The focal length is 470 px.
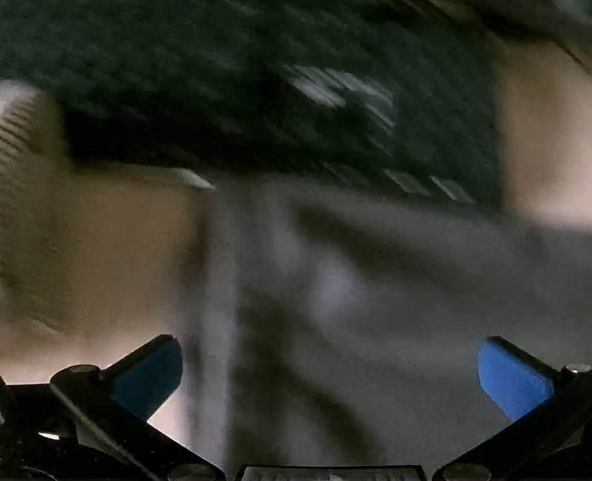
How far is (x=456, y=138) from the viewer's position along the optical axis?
25.1cm

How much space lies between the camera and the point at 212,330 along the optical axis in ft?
0.688

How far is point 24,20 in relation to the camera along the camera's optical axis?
22.9cm

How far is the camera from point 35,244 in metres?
0.185

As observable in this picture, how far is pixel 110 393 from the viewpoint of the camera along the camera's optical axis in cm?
9.4

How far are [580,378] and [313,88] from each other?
203mm

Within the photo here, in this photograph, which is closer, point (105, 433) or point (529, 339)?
point (105, 433)

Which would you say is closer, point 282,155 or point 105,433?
point 105,433

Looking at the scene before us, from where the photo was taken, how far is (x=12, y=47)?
0.736ft

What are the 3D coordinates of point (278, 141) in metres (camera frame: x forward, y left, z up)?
(0.238, 0.009, 0.051)

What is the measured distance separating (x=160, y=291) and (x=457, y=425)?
0.158 m

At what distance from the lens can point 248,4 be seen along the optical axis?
0.816ft

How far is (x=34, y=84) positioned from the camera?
0.729 ft

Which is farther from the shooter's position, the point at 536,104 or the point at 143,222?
the point at 536,104

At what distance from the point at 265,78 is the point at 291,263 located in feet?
0.332

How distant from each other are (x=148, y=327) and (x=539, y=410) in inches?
7.15

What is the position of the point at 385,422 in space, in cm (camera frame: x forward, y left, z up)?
(19.5, -3.9, -8.1)

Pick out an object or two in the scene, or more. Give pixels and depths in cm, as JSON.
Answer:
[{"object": "dark grey garment", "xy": [390, 289], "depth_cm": 22.0}, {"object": "black keyboard", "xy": [178, 77], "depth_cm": 23.4}]
